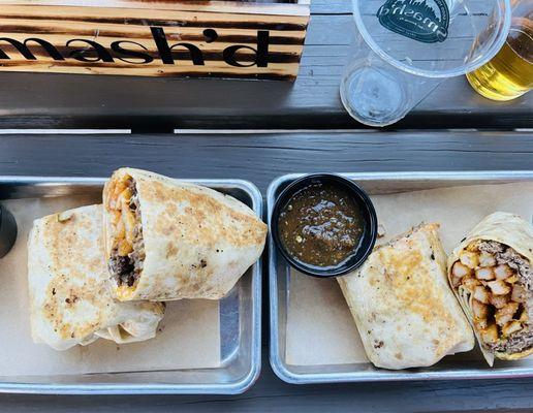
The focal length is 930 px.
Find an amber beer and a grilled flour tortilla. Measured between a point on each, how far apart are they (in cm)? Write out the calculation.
Amber beer: at (509, 61), depth ≈ 66.4 cm
Grilled flour tortilla: at (176, 239), depth ≈ 59.3 cm
Gap in the image plane ≈ 26.2 cm
Depth gap = 66.4 - 59.3 = 7.1 cm
Total distance = √(gap in the image plane² + depth gap²) = √(26.2² + 7.1²) = 27.1 cm
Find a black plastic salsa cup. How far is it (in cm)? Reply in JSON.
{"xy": [358, 202], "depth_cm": 64.2}
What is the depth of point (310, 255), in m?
0.63
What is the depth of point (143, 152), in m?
0.69
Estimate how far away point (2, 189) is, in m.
0.66
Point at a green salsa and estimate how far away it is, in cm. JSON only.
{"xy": [321, 225], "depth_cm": 63.9}
